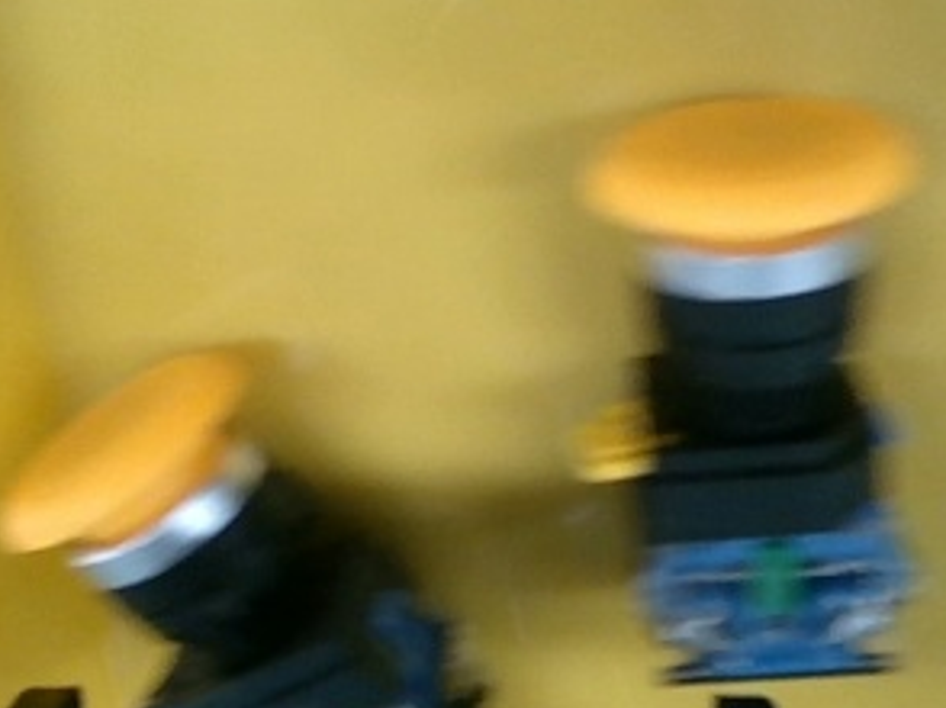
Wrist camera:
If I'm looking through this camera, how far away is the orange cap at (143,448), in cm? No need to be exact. The camera is separated from the orange cap at (143,448) by 18 centimeters.
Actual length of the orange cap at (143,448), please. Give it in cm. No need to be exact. Along its longest axis, the orange cap at (143,448) measures 4 centimeters.
